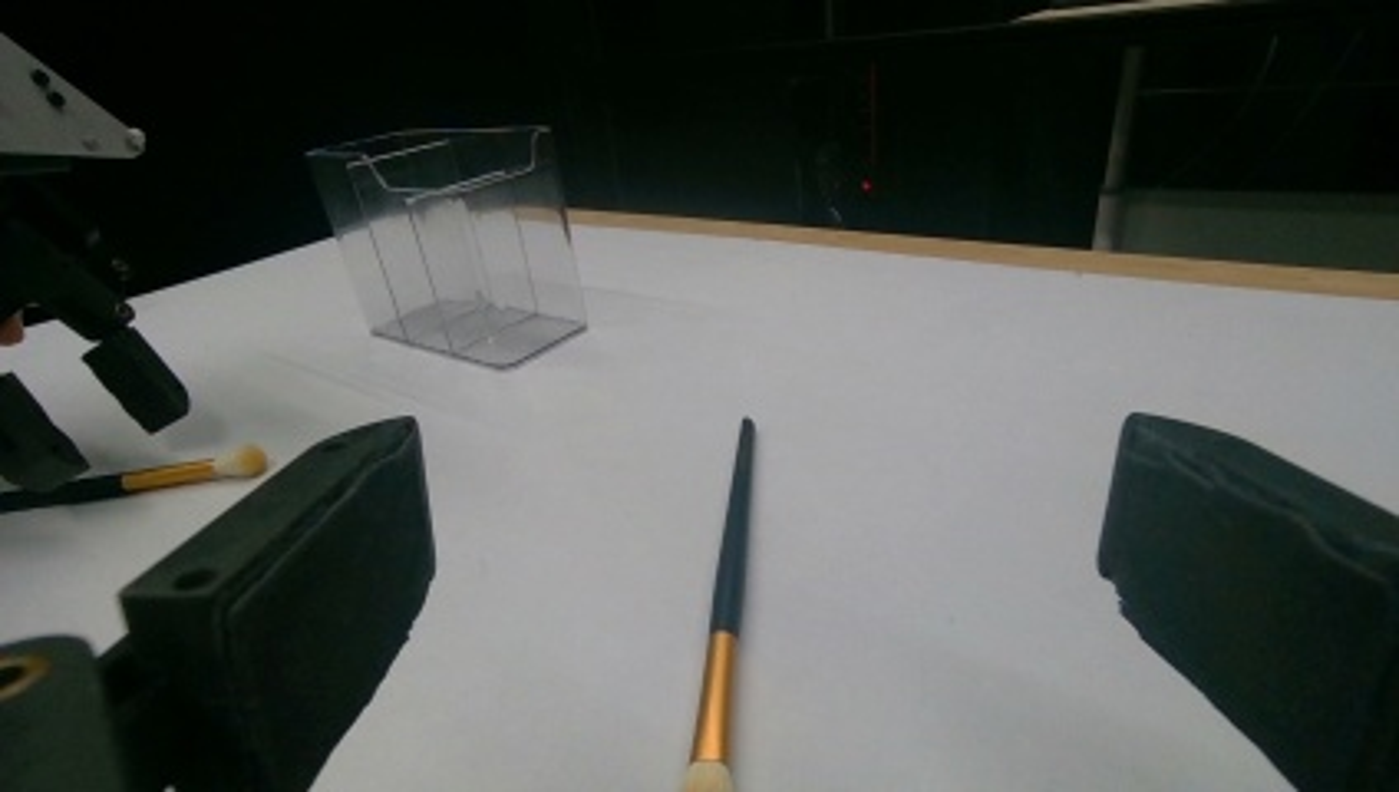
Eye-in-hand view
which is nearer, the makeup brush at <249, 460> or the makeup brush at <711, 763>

the makeup brush at <711, 763>

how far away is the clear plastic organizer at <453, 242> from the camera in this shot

32.0 centimeters

